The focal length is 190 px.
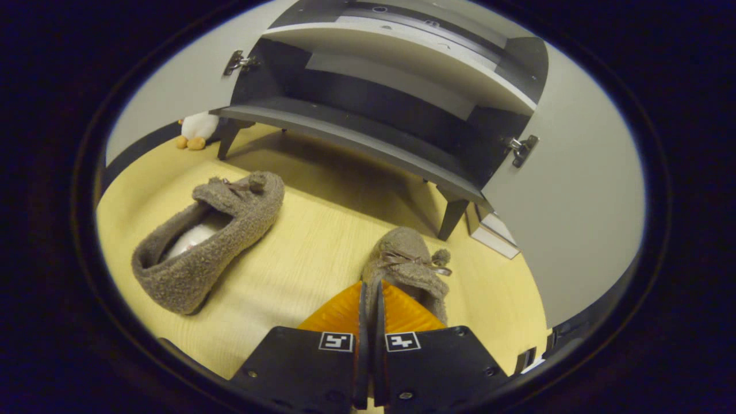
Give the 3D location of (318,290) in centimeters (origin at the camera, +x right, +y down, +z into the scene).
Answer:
(-5.3, 9.4, 17.1)

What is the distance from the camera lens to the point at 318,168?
351mm

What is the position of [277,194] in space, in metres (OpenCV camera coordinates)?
(-0.109, -0.023, 0.197)

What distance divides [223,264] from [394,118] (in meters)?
0.485

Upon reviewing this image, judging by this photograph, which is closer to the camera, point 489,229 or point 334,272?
point 334,272

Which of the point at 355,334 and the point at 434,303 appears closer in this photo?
the point at 355,334

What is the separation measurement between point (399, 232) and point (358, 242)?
0.230 feet

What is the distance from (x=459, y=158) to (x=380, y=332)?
0.426 metres

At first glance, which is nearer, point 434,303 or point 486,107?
point 434,303

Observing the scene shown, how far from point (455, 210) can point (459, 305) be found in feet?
0.578

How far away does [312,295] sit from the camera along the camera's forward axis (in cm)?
16.5

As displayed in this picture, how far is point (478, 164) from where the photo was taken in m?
0.288

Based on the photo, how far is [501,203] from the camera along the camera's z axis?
198mm

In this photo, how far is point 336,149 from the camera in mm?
448

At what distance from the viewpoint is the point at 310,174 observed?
1.066 feet

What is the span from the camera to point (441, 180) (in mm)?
228

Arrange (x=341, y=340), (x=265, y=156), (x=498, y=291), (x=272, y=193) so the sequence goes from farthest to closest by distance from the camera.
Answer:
(x=265, y=156) > (x=498, y=291) > (x=272, y=193) > (x=341, y=340)

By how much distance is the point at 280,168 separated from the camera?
307 millimetres

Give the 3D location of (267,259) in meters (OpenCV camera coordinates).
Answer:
(-0.113, 0.060, 0.173)

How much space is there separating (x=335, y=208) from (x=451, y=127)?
1.289ft

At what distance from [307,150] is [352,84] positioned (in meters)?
0.240

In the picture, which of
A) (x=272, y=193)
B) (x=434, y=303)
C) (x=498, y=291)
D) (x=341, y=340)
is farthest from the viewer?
(x=498, y=291)

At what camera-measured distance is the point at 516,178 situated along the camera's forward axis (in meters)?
0.179
